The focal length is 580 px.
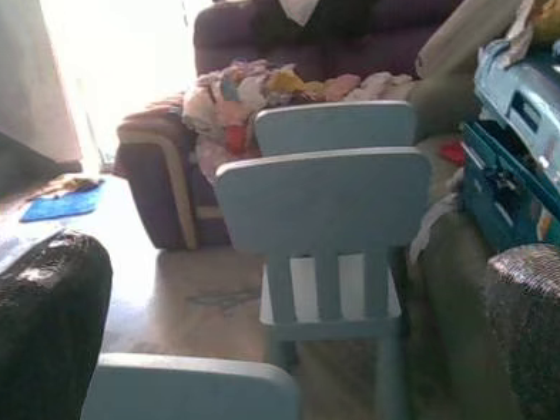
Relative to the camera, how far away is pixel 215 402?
505mm

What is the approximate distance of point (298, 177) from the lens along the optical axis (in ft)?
3.343

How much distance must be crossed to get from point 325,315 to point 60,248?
1.123 m

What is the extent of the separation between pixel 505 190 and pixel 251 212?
427 mm

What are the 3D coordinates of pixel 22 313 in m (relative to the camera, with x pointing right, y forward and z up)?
(-0.032, 0.069, -0.013)

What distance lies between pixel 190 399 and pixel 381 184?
2.029 feet

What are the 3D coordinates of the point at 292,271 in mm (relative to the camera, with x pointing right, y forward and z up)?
(26, 1185, -123)

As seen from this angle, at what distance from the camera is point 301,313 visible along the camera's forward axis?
1.197 metres

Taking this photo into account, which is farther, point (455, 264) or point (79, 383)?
point (455, 264)

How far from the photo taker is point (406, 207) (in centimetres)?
105.1

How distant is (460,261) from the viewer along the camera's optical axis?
1.069m

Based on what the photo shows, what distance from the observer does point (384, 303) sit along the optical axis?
3.837 ft

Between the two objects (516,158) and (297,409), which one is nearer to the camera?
(297,409)

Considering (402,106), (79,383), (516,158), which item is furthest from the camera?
(402,106)

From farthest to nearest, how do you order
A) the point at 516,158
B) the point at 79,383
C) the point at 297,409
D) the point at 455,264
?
the point at 455,264 → the point at 516,158 → the point at 297,409 → the point at 79,383

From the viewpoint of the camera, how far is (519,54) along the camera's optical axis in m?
0.981

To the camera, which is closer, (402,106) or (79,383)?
(79,383)

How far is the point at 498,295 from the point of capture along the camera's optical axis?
9.7cm

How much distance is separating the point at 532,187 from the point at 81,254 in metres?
0.826

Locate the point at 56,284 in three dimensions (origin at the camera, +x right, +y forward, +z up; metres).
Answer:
(-0.030, 0.076, -0.010)

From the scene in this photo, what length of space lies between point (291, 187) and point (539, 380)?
0.948 m

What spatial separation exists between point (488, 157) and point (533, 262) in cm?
99.0

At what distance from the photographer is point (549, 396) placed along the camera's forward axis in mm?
81
